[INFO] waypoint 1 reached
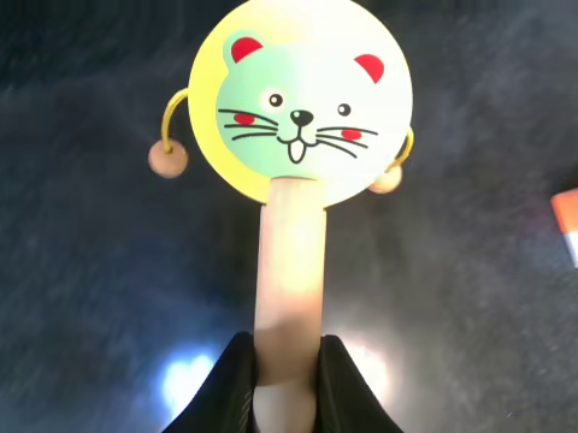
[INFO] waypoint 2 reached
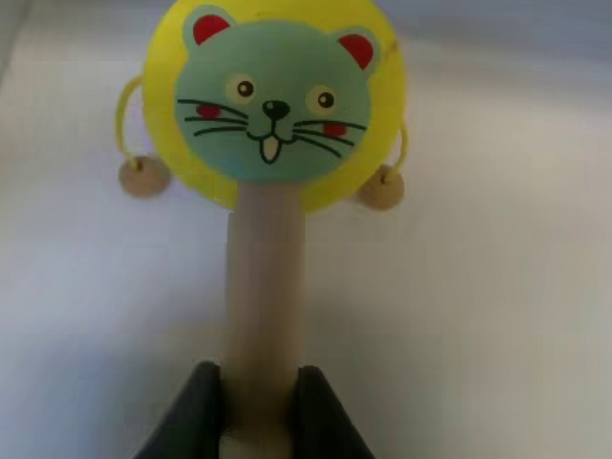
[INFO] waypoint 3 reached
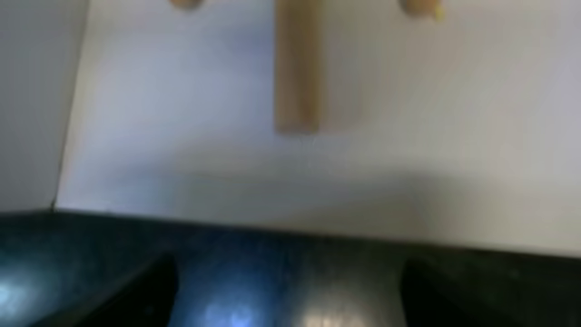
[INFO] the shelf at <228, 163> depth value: 4.2 inches
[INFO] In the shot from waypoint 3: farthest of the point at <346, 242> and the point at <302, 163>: The point at <346, 242>
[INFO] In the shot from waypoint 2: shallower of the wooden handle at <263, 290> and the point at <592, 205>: The wooden handle at <263, 290>
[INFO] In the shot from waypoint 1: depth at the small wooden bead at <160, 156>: 9.0 inches
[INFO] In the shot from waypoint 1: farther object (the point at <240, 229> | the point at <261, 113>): The point at <240, 229>
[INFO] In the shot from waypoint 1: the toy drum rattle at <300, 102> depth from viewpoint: 3.3 inches
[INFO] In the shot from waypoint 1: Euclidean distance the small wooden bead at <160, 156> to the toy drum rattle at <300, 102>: 6.4 inches
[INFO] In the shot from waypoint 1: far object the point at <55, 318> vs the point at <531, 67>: The point at <531, 67>
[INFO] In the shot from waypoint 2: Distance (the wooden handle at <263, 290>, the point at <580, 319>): 3.6 inches
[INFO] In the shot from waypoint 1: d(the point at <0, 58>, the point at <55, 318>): 6.3 inches
